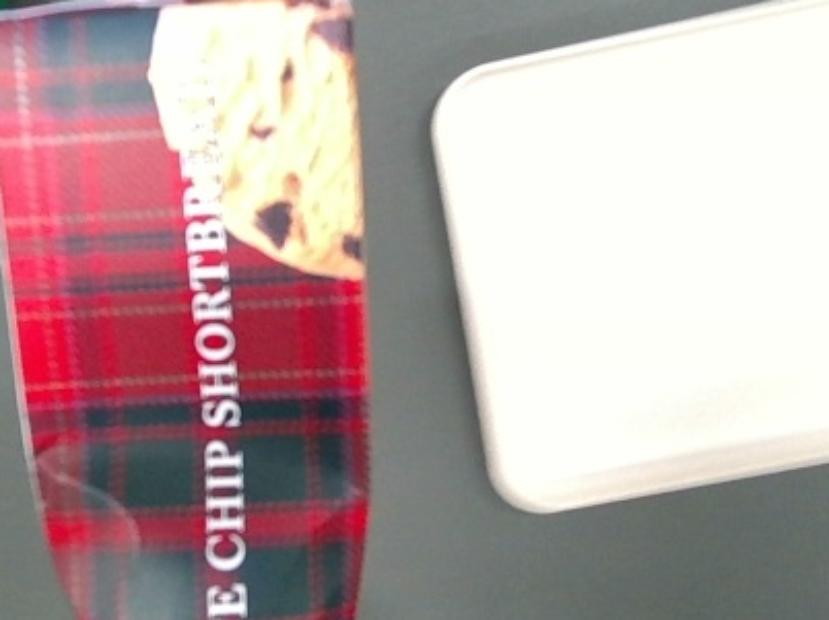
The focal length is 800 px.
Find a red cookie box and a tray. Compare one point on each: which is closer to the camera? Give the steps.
Red cookie box: at (203, 452), depth ≈ 8.1 cm
Tray: at (718, 246), depth ≈ 46.8 cm
Depths: 8.1 < 46.8
Closer: red cookie box
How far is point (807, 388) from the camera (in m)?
0.48
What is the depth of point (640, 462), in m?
0.49
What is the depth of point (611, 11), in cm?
44.7
